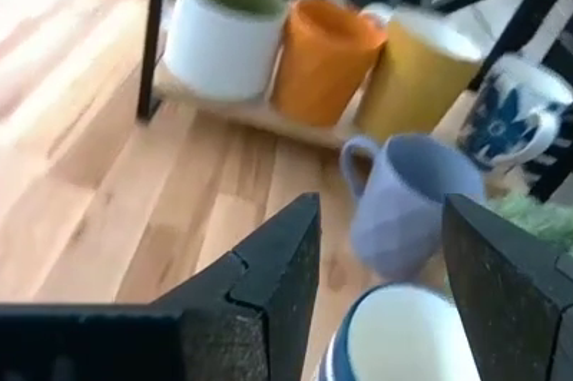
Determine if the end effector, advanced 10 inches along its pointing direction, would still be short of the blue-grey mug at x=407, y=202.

no

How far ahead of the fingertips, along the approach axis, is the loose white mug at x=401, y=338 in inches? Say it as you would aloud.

four inches

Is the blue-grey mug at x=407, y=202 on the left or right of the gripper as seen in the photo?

right

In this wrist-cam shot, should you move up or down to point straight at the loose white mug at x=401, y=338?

down

